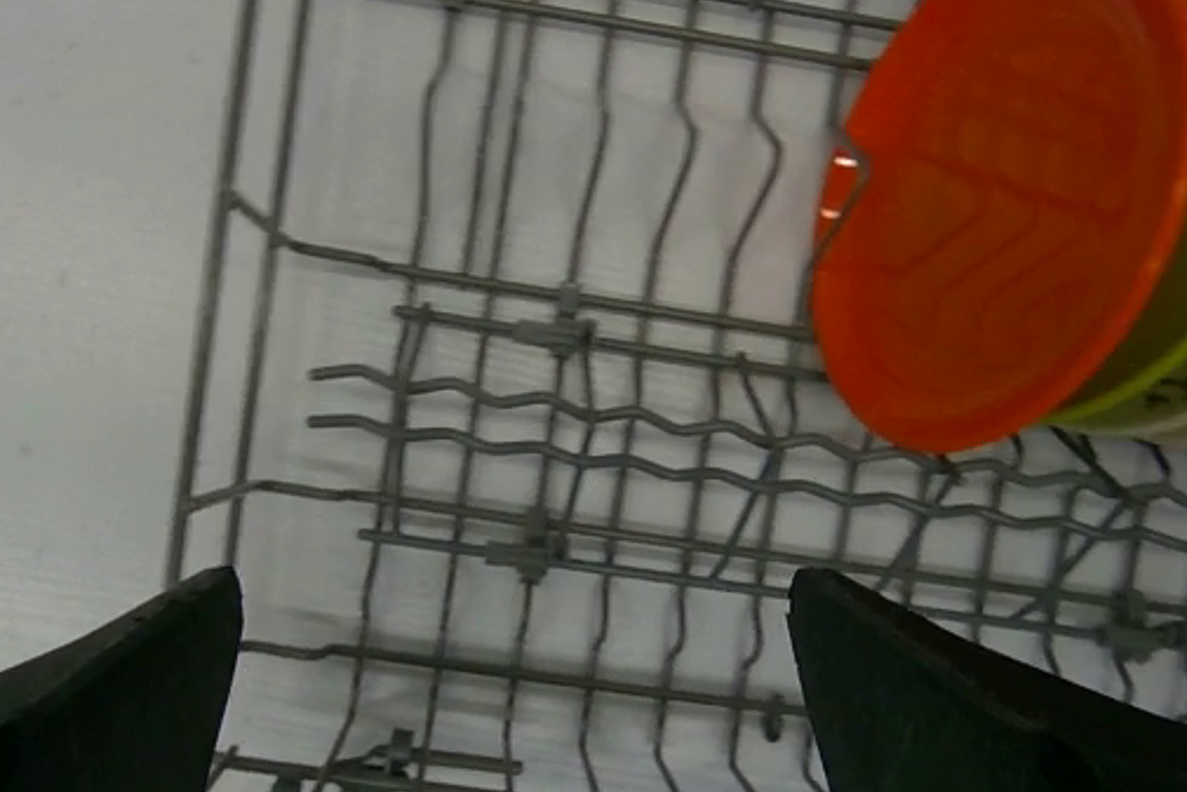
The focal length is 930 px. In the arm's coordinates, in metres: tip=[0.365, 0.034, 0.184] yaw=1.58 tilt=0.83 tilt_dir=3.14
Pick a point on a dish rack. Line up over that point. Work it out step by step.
Dish rack: pixel (478, 642)
Where the gripper would land: (511, 503)
Offset right in the picture ~ -0.013 m
Offset up in the picture ~ -0.052 m
Picture right, in the arm's axes = (cos(yaw), sin(yaw)) = (cos(1.58), sin(1.58)) = (-0.009, 1.000)
Picture up, in the arm's axes = (-sin(yaw), cos(yaw)) = (-1.000, -0.009)
Move = offset right * picture right + offset up * picture up = -0.013 * (-0.009, 1.000) + (-0.052) * (-1.000, -0.009) = (0.052, -0.013) m
New position = tip + move = (0.365, 0.034) + (0.052, -0.013) = (0.417, 0.021) m
Length of the move = sqrt(0.052**2 + (-0.013)**2) = 0.054 m
Lined up before moving (within 0.02 m)? 0.054 >= 0.02, so no
